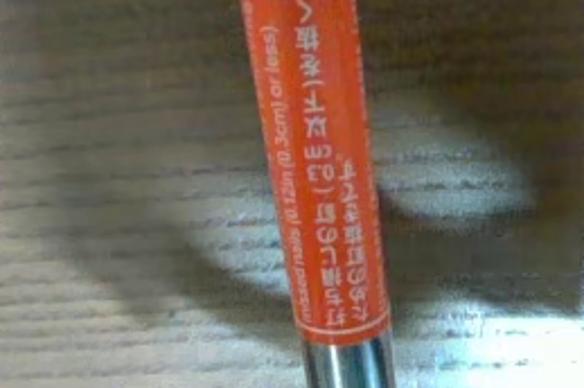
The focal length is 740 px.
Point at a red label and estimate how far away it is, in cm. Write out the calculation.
Pixel: (301, 7)
Endpoints: (268, 163), (369, 152)
Size in the image = √((369 - 268)² + (163 - 152)²) = 102 px
Actual size ≈ 1.0 cm
Depth = focal length · actual size / size in the image = 740 · 1.0 / 102 = 7.3 cm
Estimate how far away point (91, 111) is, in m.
0.10
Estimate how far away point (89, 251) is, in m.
0.11
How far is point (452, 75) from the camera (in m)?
0.10
